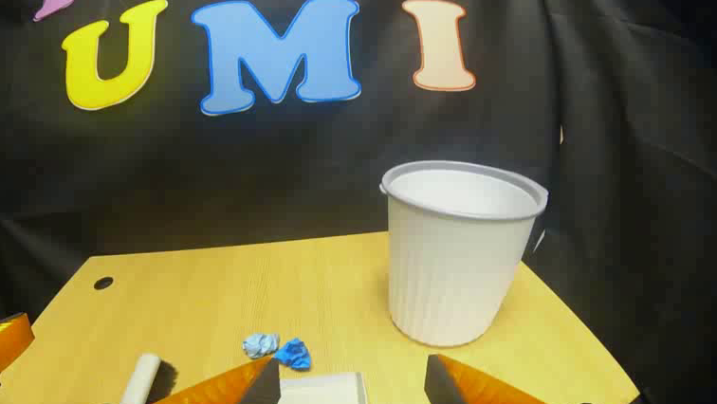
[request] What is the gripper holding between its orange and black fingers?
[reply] Nothing that can be seen
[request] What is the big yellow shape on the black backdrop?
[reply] The letter U
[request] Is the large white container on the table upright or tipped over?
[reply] The white container is standing upright.
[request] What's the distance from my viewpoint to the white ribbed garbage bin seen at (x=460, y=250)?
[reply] about 11.9 inches
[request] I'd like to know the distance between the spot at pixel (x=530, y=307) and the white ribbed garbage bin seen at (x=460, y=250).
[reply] about 10.9 inches
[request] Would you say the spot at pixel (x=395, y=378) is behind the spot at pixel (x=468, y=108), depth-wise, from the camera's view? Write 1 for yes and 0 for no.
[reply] 0
